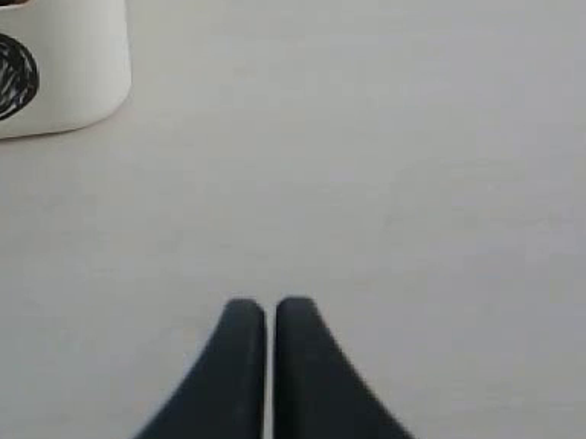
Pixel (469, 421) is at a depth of 12.3 inches.
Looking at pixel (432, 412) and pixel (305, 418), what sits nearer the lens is pixel (305, 418).
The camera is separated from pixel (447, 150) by 18.0 inches.
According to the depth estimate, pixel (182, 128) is 18.8 inches from the camera.
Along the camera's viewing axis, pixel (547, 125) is 18.7 inches out.
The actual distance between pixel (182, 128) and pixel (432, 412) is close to 9.7 inches.
